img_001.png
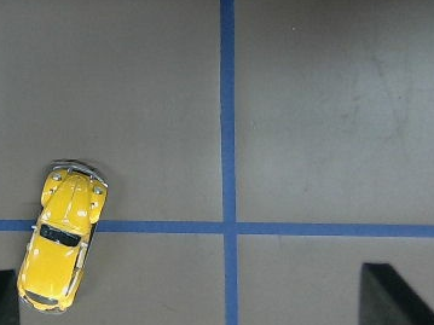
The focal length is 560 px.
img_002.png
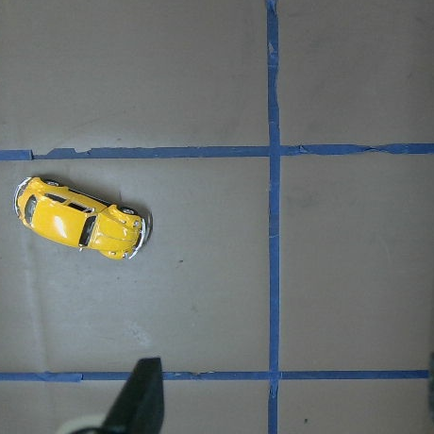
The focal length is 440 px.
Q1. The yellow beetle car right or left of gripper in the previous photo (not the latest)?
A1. Left

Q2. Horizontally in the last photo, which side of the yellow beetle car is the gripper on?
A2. Right

